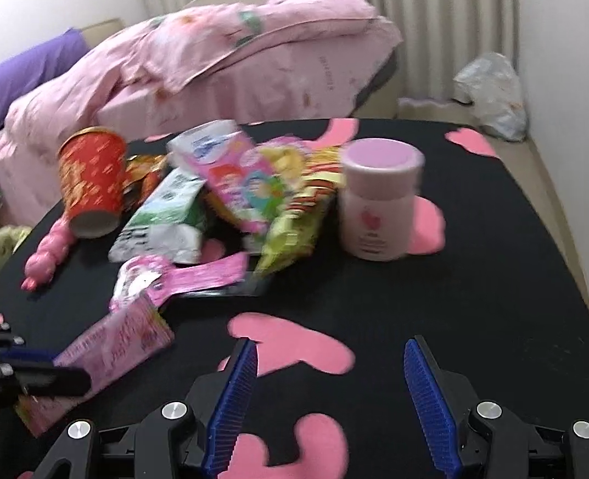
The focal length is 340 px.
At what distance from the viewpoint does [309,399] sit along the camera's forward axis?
147 millimetres

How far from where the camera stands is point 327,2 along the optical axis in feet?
2.230

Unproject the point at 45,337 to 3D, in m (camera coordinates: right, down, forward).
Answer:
(-0.187, 0.067, 0.194)

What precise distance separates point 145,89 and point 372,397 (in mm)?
636

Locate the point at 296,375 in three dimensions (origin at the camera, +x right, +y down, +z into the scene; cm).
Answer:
(0.0, 6.7, 15.9)

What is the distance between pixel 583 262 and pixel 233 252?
37.88 inches

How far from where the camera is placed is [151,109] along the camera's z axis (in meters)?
0.556

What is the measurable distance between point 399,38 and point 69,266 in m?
1.720

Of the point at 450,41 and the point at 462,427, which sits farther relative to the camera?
the point at 450,41

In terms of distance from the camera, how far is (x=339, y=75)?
806 millimetres

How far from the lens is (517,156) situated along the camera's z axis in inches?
48.92

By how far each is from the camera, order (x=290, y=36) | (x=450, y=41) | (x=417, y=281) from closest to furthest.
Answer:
(x=417, y=281) → (x=290, y=36) → (x=450, y=41)

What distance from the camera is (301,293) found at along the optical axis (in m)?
0.202

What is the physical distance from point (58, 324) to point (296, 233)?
190mm

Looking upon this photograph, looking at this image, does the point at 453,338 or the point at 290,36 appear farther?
the point at 290,36

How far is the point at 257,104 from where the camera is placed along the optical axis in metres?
0.535

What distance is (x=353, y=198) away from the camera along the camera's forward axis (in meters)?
0.199

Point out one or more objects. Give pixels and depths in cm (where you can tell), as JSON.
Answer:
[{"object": "black table", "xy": [494, 276], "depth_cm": 18.9}, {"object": "clear plastic bag", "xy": [489, 95]}, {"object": "pink jar", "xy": [379, 199], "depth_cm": 19.1}]
